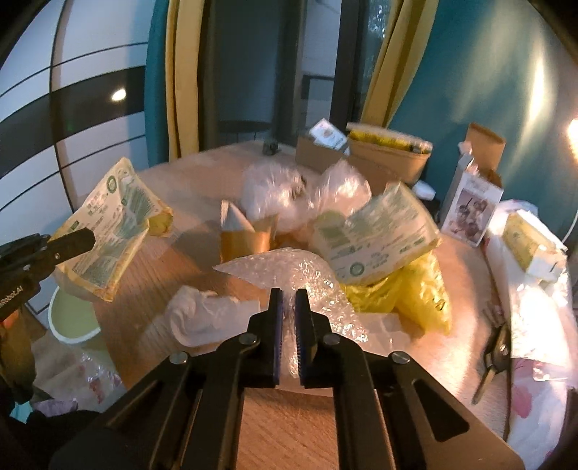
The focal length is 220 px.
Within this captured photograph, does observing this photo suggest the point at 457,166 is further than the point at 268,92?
No

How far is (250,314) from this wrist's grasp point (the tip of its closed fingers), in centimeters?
4.1

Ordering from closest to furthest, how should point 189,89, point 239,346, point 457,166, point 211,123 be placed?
1. point 239,346
2. point 457,166
3. point 189,89
4. point 211,123

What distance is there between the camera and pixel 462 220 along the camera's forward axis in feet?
1.024

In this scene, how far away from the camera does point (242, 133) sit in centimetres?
136.6

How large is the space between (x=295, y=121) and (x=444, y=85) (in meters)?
2.098

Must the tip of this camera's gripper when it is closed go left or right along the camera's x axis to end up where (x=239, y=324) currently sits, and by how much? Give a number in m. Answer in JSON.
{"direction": "left", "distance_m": 0.036}

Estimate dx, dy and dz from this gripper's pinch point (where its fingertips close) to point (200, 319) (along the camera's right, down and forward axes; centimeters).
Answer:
(-6.7, 2.3, 2.1)

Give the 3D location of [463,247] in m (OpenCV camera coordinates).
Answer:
(0.318, 0.013, 0.311)

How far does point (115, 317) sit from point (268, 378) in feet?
0.640

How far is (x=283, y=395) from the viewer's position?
137 mm

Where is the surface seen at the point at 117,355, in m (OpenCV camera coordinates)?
(-0.151, 0.102, 0.133)

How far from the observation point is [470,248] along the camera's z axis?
310 millimetres

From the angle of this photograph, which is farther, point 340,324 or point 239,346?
point 340,324

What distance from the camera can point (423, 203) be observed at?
0.359m

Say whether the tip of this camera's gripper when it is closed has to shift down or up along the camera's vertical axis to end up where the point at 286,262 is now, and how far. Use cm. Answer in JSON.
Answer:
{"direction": "up", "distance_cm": 2.1}

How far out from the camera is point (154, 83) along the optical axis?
21.12 inches

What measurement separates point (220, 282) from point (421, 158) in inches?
14.68

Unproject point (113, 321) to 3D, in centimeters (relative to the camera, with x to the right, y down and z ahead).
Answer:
(-17.3, 8.0, 15.8)

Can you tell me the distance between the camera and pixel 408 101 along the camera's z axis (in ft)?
1.138

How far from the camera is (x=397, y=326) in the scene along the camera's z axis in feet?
0.524

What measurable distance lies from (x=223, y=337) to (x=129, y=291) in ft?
0.438

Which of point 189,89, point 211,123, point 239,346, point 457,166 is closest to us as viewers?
point 239,346

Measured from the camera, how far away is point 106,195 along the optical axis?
0.134 m

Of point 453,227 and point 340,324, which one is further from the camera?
point 453,227

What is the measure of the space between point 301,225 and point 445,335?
214mm

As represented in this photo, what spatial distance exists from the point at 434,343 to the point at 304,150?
1.466ft
